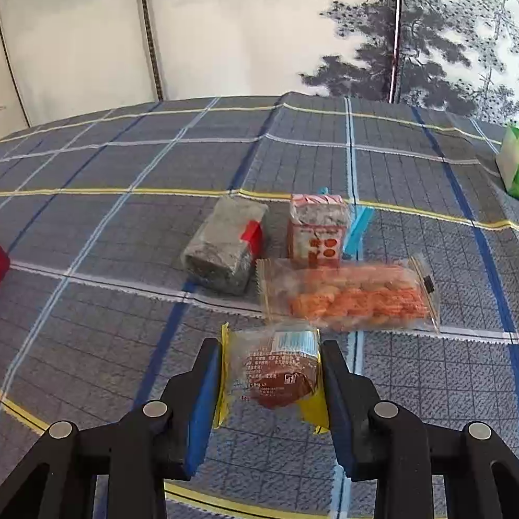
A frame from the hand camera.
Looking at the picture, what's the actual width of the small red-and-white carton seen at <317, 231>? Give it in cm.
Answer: 3.3cm
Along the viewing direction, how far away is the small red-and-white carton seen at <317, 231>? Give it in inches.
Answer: 6.9in
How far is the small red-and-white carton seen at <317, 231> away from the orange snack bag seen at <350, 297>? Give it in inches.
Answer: 1.6in
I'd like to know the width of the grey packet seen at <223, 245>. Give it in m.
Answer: 0.042m
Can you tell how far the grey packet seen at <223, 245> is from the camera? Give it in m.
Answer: 0.190m
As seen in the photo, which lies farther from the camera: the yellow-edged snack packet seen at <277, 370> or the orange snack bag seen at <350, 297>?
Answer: the orange snack bag
